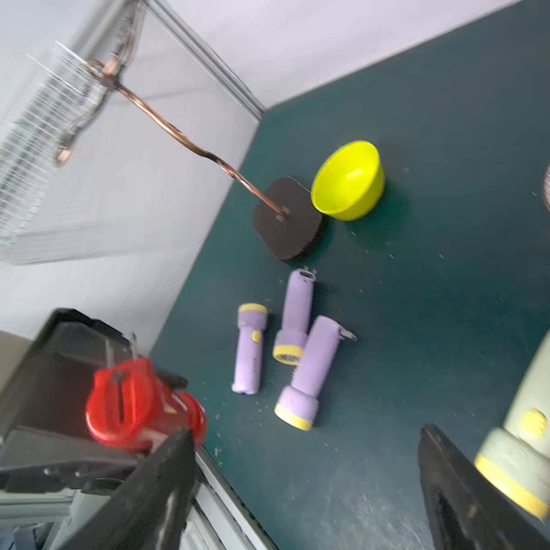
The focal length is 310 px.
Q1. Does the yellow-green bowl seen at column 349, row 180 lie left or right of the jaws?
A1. right

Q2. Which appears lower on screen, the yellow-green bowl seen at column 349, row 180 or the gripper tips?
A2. the gripper tips

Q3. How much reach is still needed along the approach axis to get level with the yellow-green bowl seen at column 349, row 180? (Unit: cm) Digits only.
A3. 43.2

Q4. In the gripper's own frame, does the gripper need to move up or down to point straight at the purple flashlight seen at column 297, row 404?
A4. down

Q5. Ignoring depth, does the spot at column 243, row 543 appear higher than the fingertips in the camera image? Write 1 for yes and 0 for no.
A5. 0

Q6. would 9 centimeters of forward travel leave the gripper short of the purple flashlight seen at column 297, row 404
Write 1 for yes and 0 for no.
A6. 1

